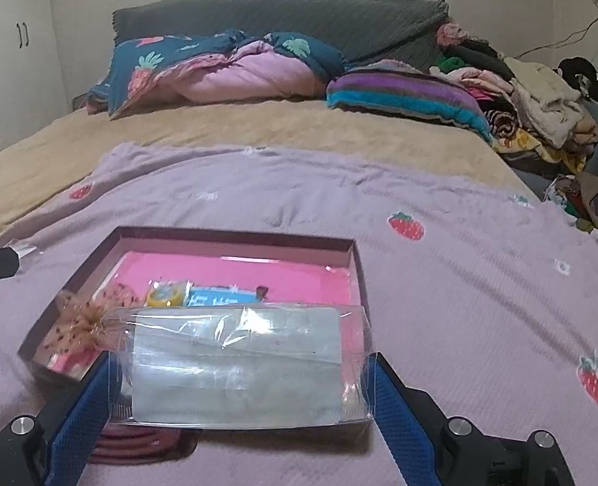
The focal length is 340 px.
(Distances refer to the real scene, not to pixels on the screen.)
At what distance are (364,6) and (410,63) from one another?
0.434 m

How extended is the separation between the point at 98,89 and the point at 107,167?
3.427 feet

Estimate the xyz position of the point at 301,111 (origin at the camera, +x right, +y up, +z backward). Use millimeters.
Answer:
(21, 448, -1088)

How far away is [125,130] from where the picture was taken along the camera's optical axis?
1.003m

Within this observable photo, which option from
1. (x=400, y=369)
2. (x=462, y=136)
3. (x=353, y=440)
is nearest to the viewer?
(x=353, y=440)

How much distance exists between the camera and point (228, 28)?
5.644 feet

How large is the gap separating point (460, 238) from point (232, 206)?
34.6 centimetres

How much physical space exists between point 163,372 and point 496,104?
172.5 cm

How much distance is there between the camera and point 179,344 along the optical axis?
105mm

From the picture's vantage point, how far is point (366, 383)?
107mm

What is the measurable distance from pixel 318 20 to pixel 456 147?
1.333 metres

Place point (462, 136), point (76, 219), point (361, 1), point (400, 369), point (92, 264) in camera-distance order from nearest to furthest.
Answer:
point (400, 369), point (92, 264), point (76, 219), point (462, 136), point (361, 1)

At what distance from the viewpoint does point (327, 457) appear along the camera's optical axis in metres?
0.209

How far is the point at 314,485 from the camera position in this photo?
0.191 m

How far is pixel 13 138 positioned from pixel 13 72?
0.532 metres

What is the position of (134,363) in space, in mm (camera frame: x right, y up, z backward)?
(-55, -41, -99)

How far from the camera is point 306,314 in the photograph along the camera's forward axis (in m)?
0.116

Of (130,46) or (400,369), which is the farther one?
(130,46)

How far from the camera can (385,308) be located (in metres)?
0.341

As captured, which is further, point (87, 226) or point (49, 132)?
point (49, 132)

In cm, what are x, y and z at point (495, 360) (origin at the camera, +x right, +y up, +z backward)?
(20.3, -11.0, -28.2)

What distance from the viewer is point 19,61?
1572 millimetres

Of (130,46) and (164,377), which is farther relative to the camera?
(130,46)
